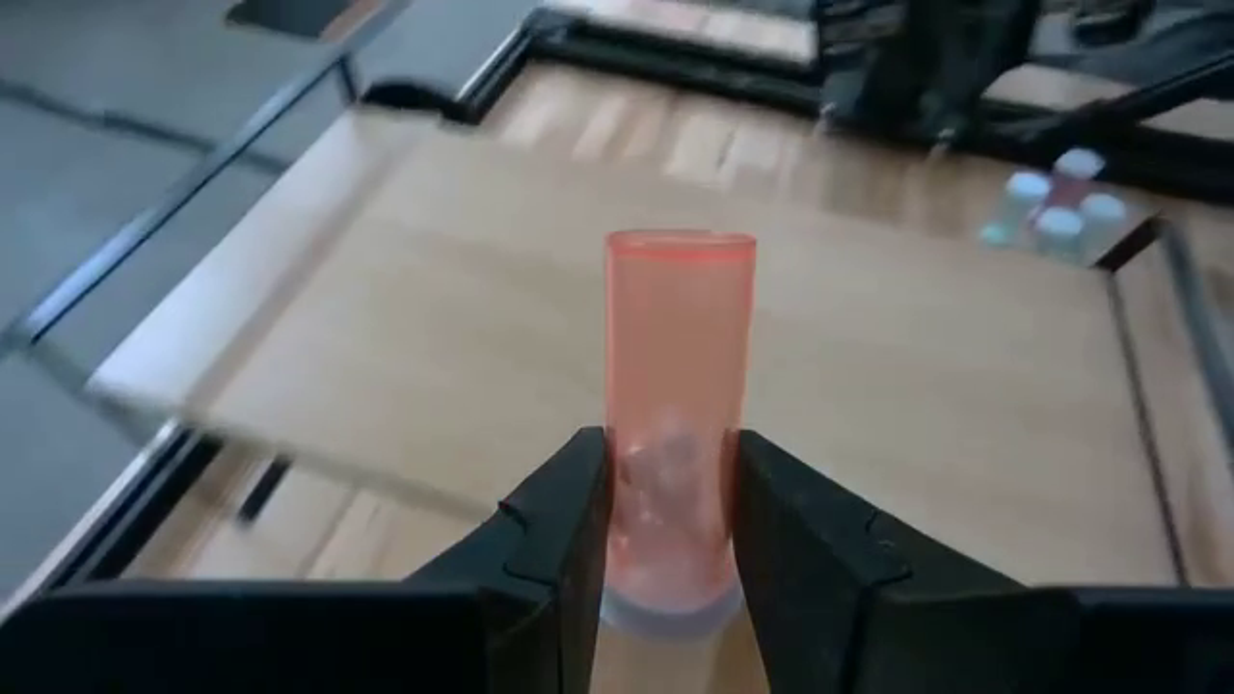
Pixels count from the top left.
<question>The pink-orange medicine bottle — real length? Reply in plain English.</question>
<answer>6.0 cm end to end.</answer>
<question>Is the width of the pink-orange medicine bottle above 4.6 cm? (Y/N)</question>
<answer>N</answer>
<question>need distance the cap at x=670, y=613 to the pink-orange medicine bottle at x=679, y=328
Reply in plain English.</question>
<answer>About 4.6 cm, straight-line.</answer>
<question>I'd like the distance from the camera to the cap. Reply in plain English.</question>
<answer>I'd estimate 9.9 cm.</answer>
